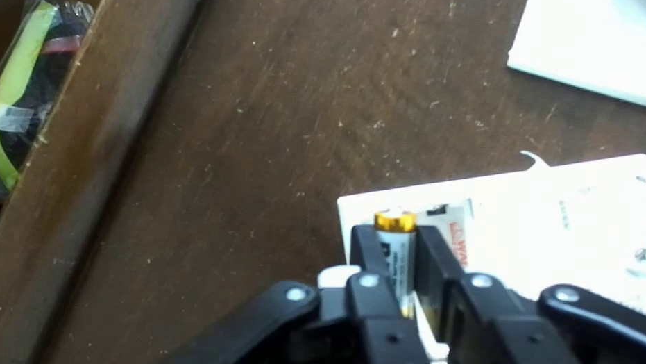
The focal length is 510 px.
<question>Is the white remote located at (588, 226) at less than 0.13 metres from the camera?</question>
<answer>No.</answer>
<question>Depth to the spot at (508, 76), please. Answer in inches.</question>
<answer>9.3 inches.</answer>
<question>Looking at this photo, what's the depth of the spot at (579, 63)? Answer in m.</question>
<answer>0.234 metres.</answer>
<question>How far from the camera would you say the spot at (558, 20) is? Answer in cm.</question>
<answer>23.7 centimetres.</answer>
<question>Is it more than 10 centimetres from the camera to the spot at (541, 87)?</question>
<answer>Yes.</answer>
